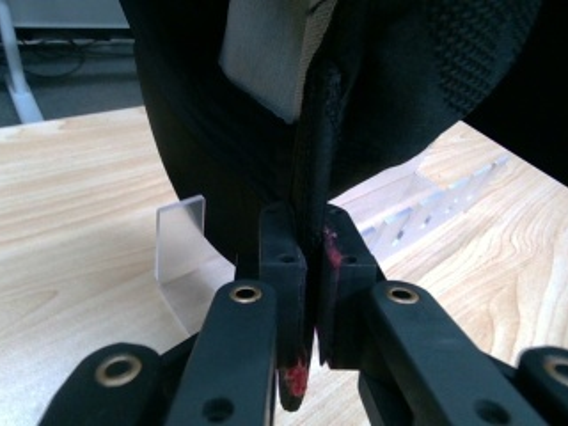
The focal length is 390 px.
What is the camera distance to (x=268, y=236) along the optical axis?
9.0 centimetres

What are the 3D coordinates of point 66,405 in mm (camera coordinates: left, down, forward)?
(29, 25, 49)

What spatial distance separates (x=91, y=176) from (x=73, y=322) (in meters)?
0.127

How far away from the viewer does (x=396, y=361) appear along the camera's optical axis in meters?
0.062

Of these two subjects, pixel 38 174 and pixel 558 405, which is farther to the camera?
pixel 38 174

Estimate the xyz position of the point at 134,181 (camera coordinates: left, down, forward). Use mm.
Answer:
(120, -25, 301)

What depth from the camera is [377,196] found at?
0.362 metres

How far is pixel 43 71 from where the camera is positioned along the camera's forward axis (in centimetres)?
153.3

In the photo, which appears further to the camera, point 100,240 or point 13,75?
point 13,75

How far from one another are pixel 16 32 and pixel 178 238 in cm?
189.0

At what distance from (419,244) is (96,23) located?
1.567 m

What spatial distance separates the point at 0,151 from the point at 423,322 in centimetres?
33.7

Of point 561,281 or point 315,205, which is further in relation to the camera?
point 561,281

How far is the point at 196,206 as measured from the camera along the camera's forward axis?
0.684ft

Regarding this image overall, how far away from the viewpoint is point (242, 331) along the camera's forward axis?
62 millimetres

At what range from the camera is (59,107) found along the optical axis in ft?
4.562

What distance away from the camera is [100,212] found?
27.0 centimetres
